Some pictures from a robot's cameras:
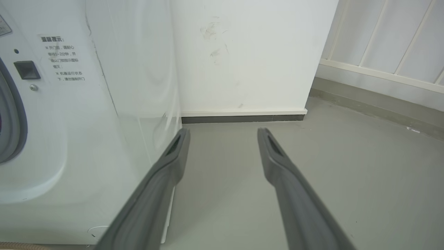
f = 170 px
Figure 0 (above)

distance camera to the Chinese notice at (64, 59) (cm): 17
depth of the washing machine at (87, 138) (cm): 23
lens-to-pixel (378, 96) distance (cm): 115
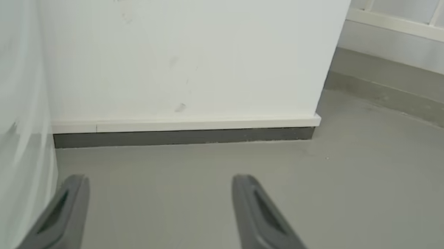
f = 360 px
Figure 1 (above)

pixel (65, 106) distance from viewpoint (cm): 83
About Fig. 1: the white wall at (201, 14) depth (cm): 81
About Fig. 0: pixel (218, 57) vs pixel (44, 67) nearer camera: pixel (44, 67)
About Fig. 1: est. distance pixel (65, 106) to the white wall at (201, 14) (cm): 37
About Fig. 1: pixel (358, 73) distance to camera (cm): 138
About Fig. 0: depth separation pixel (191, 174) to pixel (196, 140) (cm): 17
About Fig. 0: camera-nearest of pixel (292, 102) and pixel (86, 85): pixel (86, 85)
